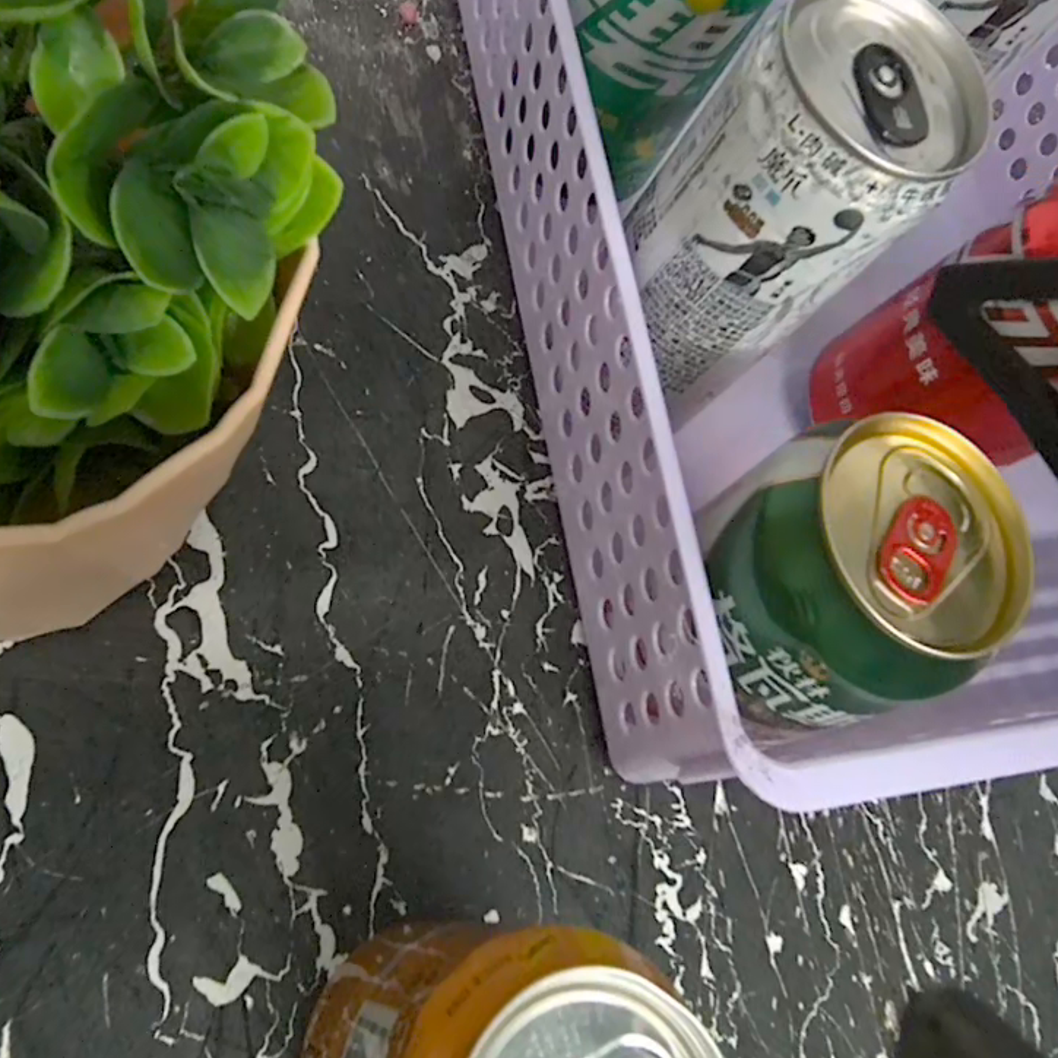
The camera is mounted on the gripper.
[request] Please report the distance between the lens and the dark green can at [864, 548]. [mm] A rough figure will do. Digits only.
[reply] 217
[request] Planning a pinch grasp: is the dark green can at [864, 548] narrower than the 40 mm finger gap? (yes/no)
[reply] no
[request] Along the viewing direction, how far away is the red can at [883, 366] (mm)? A rough figure will do. Digits only.
[reply] 327
